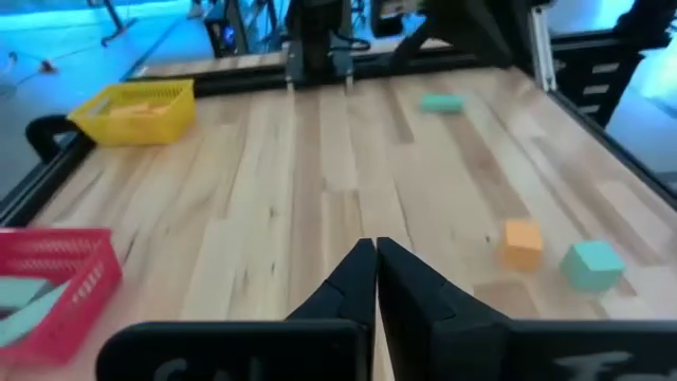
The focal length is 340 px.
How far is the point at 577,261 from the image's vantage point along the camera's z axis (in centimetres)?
29.1

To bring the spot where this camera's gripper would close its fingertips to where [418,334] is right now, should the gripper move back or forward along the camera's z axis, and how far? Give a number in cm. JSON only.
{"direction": "back", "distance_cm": 4.7}

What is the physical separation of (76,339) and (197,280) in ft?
0.334

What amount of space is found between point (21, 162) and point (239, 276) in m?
2.441

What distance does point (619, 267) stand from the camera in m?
0.275

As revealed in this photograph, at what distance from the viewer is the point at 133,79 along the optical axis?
69.8 cm

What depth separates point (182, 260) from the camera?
35.4 centimetres

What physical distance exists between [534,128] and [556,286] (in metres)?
0.262

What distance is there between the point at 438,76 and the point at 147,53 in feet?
10.700

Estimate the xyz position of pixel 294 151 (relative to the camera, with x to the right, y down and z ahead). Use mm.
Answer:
(-67, -59, 483)

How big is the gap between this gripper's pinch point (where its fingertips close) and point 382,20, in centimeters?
23.7

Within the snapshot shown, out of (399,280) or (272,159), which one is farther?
(272,159)

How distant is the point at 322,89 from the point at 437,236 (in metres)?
0.377

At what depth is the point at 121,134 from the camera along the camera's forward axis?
514 millimetres

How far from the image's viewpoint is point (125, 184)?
45.7 cm

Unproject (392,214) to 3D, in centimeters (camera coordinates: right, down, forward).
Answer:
(5.6, 2.3, 38.0)

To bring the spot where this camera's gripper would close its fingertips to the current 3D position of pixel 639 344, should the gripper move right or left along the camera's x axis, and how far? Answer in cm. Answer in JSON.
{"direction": "right", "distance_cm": 2.1}

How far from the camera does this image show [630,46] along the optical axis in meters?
0.618

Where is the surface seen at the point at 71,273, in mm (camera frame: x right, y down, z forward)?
(-274, 81, 343)

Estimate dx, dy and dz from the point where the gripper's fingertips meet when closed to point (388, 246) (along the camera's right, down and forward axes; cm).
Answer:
(0.3, -0.4, -1.2)

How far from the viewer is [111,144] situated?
52.8 centimetres

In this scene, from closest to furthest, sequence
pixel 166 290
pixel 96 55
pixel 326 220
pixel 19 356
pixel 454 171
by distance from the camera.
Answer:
pixel 19 356, pixel 166 290, pixel 326 220, pixel 454 171, pixel 96 55

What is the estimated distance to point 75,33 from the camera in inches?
142.09

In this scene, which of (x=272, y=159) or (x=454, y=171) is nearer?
(x=454, y=171)

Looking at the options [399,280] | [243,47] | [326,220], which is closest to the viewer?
[399,280]

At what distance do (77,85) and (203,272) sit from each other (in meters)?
3.283

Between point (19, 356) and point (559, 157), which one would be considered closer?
point (19, 356)
